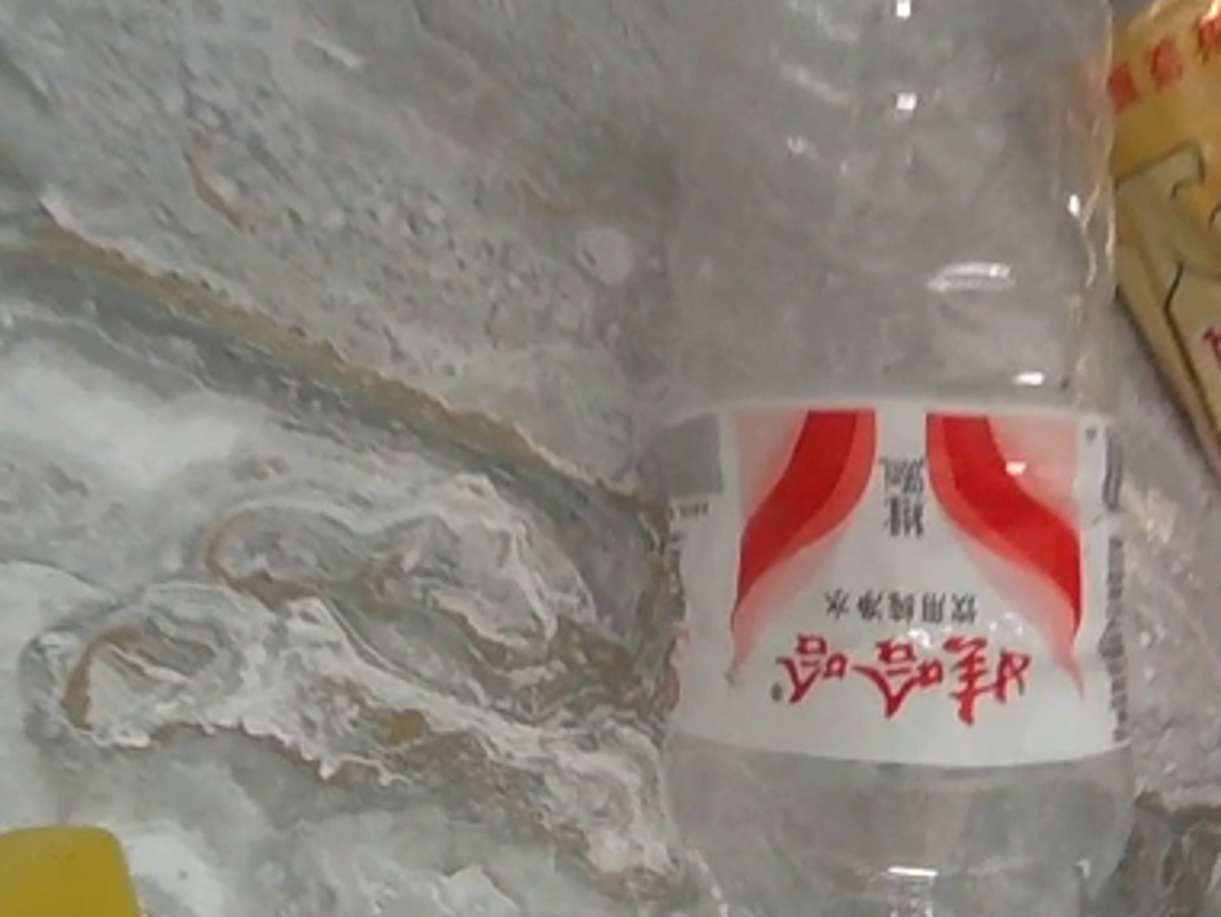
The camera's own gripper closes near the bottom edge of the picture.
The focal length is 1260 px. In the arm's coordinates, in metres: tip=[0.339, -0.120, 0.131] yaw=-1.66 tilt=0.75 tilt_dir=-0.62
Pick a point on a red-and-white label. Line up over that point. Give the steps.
Red-and-white label: at (898, 569)
Where the gripper would land: (448, 779)
Error right in the image: about 0.043 m
Error up in the image: about 0.029 m
Image right, in the arm's axes = (cos(yaw), sin(yaw)) = (cos(-1.66), sin(-1.66)) = (-0.089, -0.996)
Image up, in the arm's axes = (-sin(yaw), cos(yaw)) = (0.996, -0.089)
Move = error right * image right + error up * image up = 0.043 * (-0.089, -0.996) + 0.029 * (0.996, -0.089) = (0.025, -0.045) m
New position = tip + move = (0.339, -0.120) + (0.025, -0.045) = (0.364, -0.165) m
Distance to move = sqrt(0.025^2 + (-0.045)^2) = 0.051 m
Already lined up (within 0.02 m)? 0.051 >= 0.02, so no
